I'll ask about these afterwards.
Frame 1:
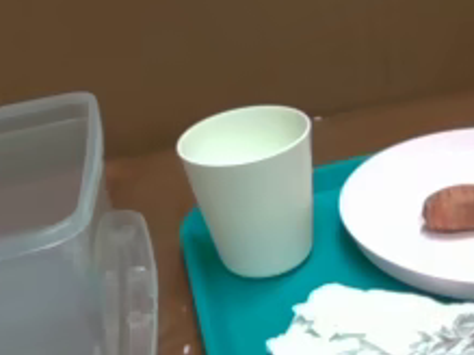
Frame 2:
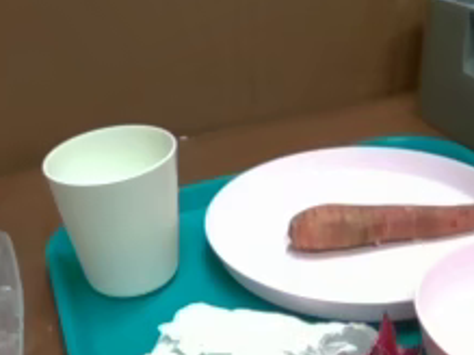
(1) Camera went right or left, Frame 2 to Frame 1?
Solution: Left
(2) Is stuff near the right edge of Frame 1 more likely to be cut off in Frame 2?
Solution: No
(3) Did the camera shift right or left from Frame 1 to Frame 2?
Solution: Right
